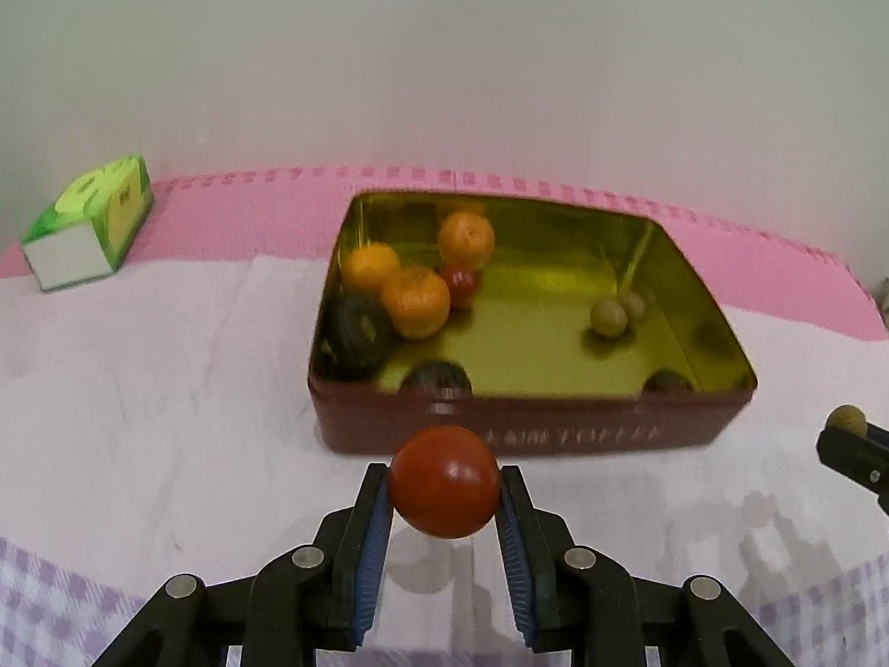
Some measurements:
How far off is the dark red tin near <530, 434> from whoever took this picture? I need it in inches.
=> About 8 in.
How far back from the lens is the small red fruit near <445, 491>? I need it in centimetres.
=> About 10 cm.
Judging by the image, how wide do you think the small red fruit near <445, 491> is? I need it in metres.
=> About 0.03 m.
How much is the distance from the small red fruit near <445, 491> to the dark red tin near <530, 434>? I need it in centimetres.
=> About 10 cm.
